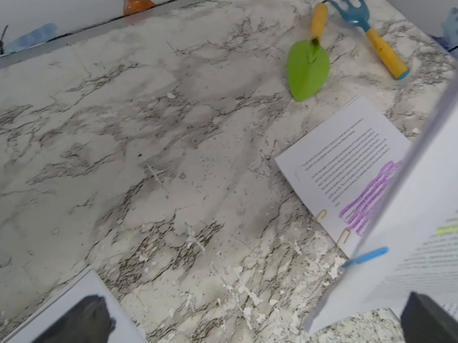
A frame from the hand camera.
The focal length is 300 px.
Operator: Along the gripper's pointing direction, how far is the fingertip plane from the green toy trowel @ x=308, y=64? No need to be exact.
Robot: 41 cm or so.
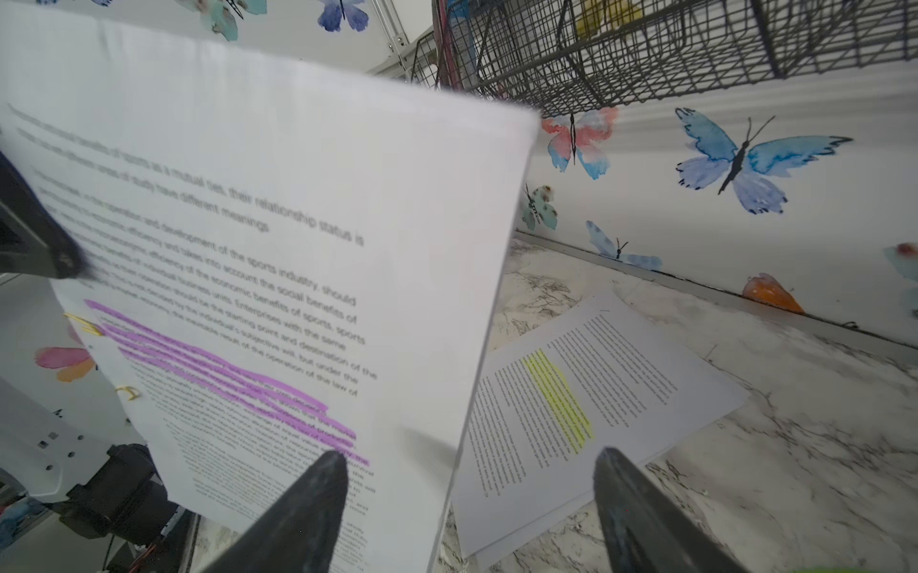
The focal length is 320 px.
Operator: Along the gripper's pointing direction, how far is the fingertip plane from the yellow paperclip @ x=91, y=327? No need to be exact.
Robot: 6 cm or so.
